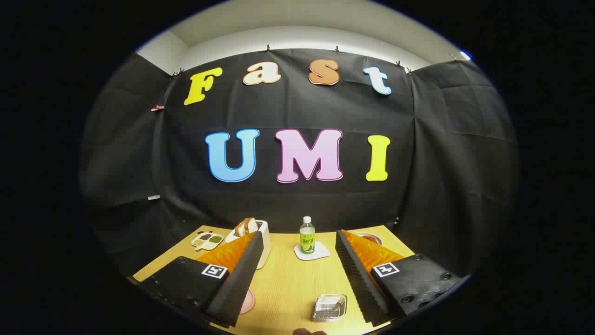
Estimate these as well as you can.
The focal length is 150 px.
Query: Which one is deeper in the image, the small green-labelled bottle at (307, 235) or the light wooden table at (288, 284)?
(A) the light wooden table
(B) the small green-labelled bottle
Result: B
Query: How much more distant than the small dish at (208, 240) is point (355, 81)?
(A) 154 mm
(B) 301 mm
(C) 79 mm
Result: A
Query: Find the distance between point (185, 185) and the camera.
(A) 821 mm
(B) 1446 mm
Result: A
